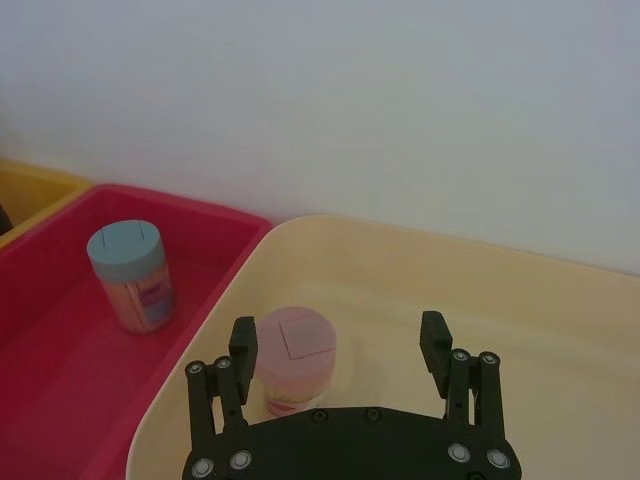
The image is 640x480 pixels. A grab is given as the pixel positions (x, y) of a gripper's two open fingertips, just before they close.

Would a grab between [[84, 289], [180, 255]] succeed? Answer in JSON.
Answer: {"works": true}

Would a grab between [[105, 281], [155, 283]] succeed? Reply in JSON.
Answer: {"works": false, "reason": "too_narrow"}

